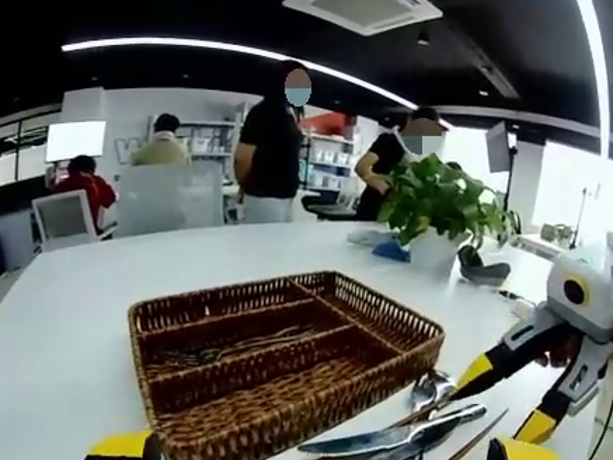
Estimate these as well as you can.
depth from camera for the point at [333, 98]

It's 503.2 cm away.

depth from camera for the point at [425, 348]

It's 29.8 cm away.

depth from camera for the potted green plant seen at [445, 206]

It's 68.0 cm away.

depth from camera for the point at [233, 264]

It's 68.1 cm away.

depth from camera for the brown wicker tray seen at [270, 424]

It's 18.5 cm away.

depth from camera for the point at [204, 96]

It's 421.3 cm away.

